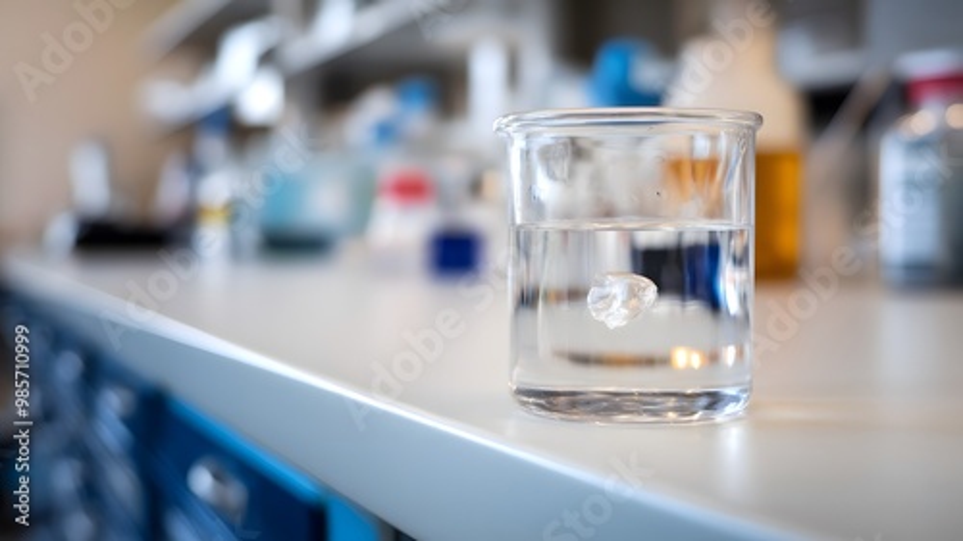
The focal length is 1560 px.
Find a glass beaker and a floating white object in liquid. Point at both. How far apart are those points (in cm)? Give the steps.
Glass beaker: pixel (630, 262), depth ≈ 49.8 cm
Floating white object in liquid: pixel (621, 297), depth ≈ 48.7 cm
Difference in the image plane ≈ 1.2 cm
Depth difference = 49.8 - 48.7 = 1.1 cm
Distance = sqrt(difference in the image plane^2 + depth difference^2) = sqrt(1.2^2 + 1.1^2) = 1.6 cm
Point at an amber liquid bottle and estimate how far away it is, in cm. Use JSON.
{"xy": [777, 212], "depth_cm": 95.1}
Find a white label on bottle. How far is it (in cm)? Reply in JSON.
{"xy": [911, 206], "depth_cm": 87.5}
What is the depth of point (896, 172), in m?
0.881
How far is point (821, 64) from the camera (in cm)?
104.9
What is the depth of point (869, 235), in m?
1.073
